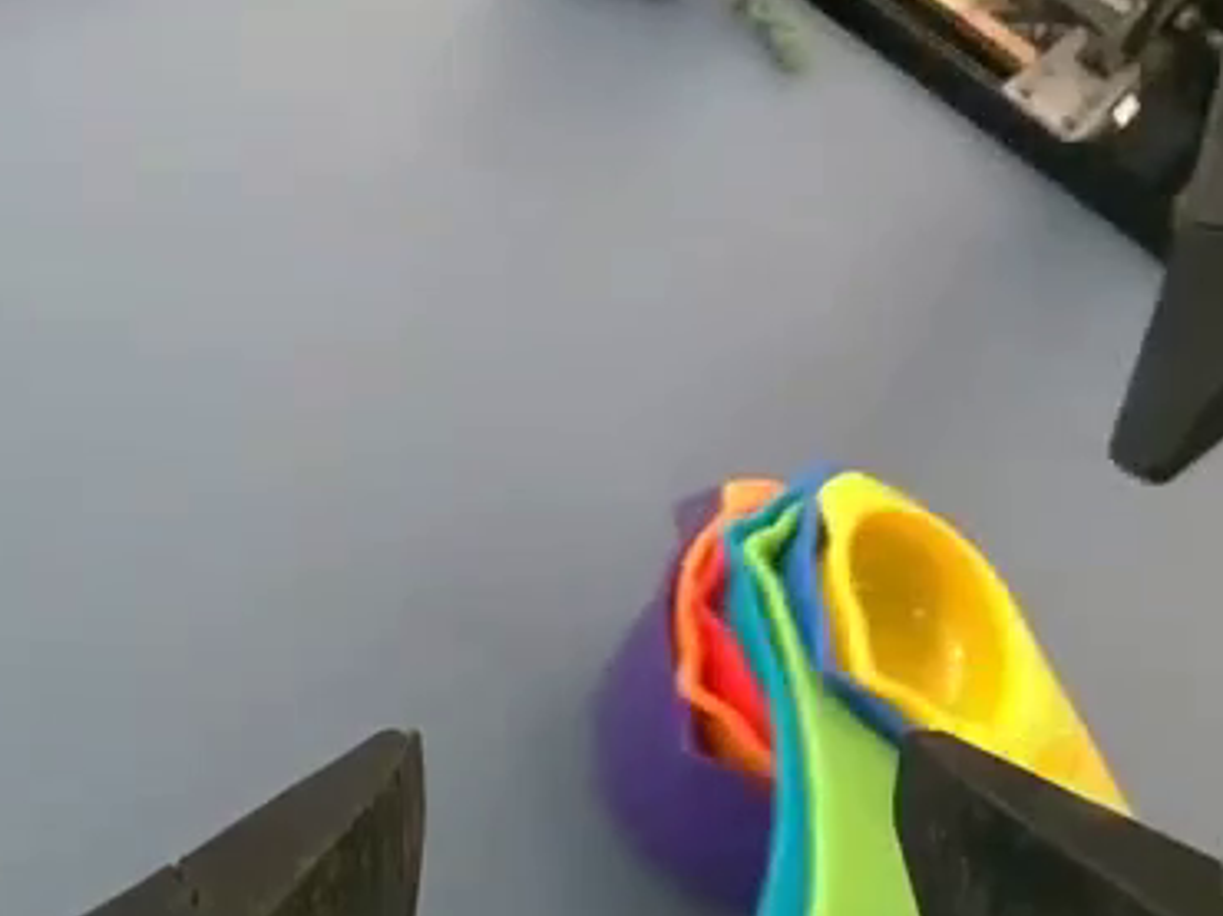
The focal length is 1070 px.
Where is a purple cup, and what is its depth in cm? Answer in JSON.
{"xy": [685, 798], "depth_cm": 22.8}
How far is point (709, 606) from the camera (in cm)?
22.2
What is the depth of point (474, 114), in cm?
40.1
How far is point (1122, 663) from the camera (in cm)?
35.5
